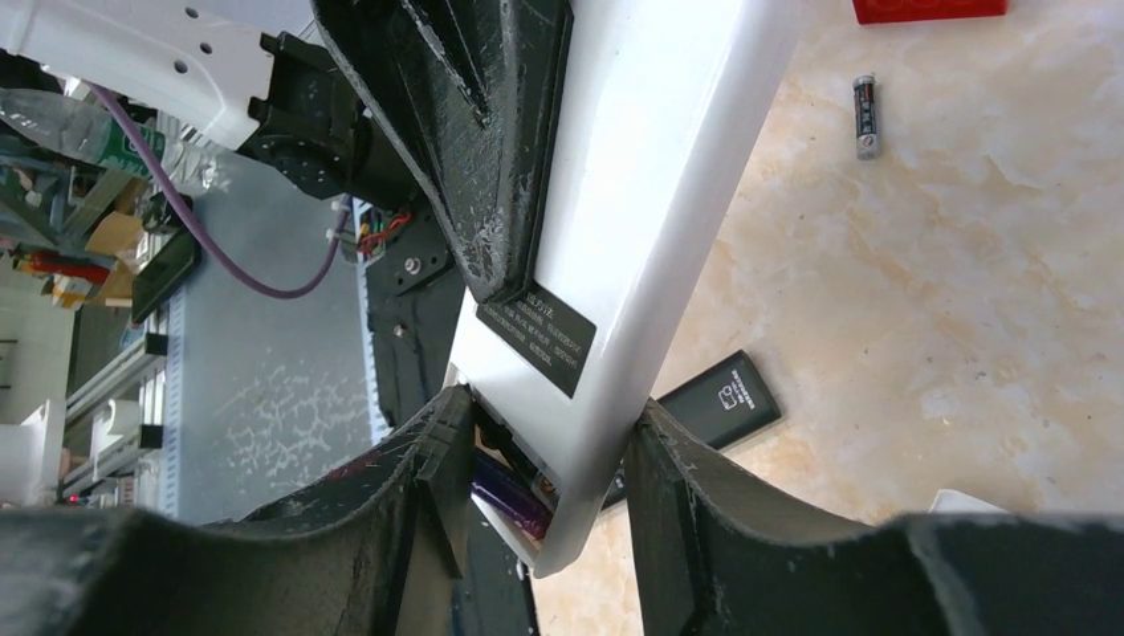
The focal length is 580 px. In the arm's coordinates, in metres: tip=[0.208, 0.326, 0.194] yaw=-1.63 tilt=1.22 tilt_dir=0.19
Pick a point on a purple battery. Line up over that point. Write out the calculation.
Purple battery: at (509, 492)
Going straight down, the gripper lands at: (546, 400)
Error right in the picture ≈ -0.002 m
Error up in the picture ≈ -0.022 m
Picture right, in the arm's axes = (cos(yaw), sin(yaw)) = (cos(-1.63), sin(-1.63)) = (-0.059, -0.998)
Picture up, in the arm's axes = (-sin(yaw), cos(yaw)) = (0.998, -0.059)
Move = error right × picture right + error up × picture up = -0.002 × (-0.059, -0.998) + (-0.022) × (0.998, -0.059) = (-0.022, 0.003) m
Target = tip + move = (0.208, 0.326) + (-0.022, 0.003) = (0.186, 0.329) m
Distance to move = √((-0.022)² + 0.003²) = 0.022 m
Already lined up (within 0.02 m)? 0.022 ≥ 0.02, so no
